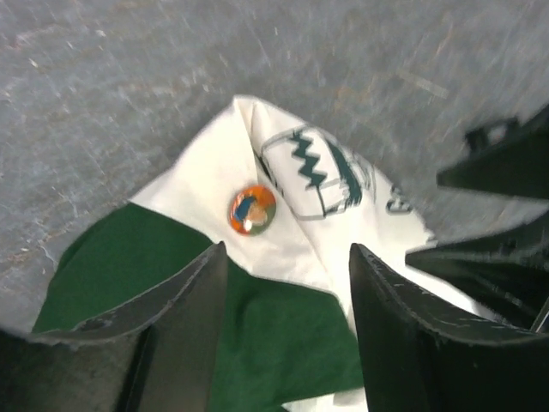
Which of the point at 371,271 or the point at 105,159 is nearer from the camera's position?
the point at 371,271

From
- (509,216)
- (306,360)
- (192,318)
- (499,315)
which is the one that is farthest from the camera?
(509,216)

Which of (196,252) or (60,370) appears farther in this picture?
(196,252)

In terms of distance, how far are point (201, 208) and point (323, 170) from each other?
0.107 m

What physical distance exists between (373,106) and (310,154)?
0.382 feet

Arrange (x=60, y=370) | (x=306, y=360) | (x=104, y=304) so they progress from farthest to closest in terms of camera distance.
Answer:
(x=306, y=360) → (x=104, y=304) → (x=60, y=370)

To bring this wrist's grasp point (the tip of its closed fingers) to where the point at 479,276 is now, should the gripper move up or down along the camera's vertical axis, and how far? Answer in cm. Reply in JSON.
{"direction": "down", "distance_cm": 2.0}

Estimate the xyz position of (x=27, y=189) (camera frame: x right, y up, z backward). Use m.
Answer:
(-0.193, 0.013, -0.297)

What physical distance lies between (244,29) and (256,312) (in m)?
0.266

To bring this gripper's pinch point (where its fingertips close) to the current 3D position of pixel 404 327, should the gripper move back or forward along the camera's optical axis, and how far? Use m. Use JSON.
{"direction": "back", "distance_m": 0.075}

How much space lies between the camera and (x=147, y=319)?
0.077 metres

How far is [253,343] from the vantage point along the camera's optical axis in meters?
0.283

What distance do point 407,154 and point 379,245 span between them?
116 millimetres

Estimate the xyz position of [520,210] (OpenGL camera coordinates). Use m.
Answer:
(0.286, -0.005, -0.414)

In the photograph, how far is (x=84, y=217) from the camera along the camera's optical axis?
0.304 metres

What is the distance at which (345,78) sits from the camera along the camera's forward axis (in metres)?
0.383

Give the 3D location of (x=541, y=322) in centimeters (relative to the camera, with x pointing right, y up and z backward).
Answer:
(13.2, -5.8, -17.5)

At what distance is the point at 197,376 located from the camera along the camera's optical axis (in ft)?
0.325

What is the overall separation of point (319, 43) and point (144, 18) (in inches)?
6.68

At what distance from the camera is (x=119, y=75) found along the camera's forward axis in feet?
1.076

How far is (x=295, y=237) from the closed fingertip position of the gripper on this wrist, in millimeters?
165

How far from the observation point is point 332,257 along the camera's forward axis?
310 mm

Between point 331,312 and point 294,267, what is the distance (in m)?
0.048

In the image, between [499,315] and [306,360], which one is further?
[306,360]

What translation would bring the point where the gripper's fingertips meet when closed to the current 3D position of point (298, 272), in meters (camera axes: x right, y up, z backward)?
(0.015, -0.035, -0.154)

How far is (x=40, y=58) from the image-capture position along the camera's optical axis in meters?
0.315

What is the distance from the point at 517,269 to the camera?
179 mm
